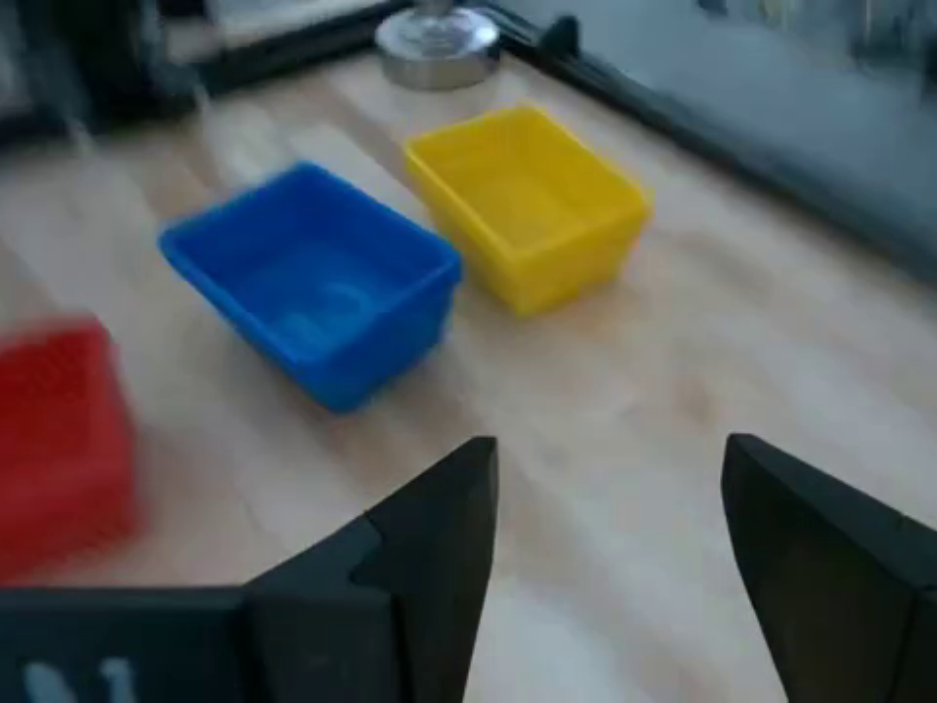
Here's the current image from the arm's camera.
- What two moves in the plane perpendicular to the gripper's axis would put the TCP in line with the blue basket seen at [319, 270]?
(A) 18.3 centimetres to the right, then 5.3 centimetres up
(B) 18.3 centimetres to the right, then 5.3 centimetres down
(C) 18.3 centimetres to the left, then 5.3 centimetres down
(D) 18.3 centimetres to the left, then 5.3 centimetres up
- (C)
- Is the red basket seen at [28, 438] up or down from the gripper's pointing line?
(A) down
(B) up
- (A)
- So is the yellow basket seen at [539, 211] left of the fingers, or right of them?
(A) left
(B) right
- (A)
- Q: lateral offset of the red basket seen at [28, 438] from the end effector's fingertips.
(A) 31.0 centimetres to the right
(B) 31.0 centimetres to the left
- (B)
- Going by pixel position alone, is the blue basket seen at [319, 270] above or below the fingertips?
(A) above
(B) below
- (A)
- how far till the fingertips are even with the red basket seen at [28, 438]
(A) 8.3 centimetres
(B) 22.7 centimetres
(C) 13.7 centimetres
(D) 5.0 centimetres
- (B)
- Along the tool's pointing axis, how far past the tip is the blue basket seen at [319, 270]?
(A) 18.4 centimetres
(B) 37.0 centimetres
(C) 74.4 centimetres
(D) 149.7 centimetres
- (B)
